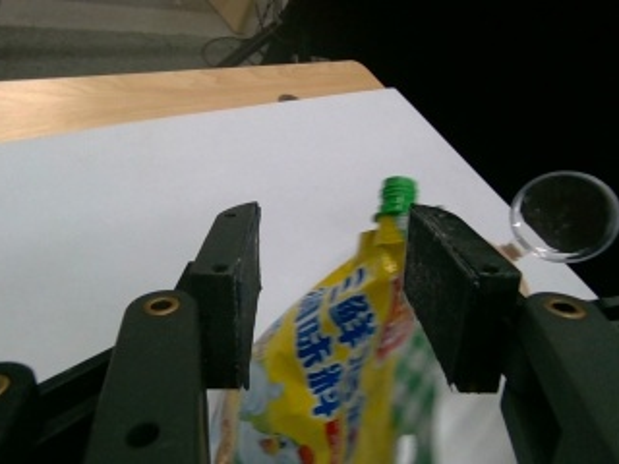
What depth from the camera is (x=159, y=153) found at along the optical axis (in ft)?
1.26

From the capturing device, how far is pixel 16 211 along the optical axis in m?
0.29

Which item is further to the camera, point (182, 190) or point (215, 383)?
point (182, 190)

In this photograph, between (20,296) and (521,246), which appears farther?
(521,246)

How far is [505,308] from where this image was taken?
0.08 m

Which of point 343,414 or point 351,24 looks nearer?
point 343,414

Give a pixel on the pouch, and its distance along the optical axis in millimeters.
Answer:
[337, 356], 191 millimeters

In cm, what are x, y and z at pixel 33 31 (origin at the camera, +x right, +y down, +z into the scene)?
(-90.3, -65.7, 132.8)

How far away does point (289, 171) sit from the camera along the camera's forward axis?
1.504 ft

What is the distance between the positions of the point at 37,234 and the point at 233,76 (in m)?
0.35

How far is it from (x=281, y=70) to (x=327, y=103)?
0.319 feet

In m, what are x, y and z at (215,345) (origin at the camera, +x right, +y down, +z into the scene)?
(-0.018, 0.022, 0.080)

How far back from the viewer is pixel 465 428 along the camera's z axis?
1.223ft

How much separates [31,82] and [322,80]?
40.6 cm

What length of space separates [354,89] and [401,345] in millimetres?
614

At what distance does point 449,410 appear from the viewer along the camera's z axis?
375 mm

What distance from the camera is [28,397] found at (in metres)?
0.06

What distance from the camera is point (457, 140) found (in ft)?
3.16
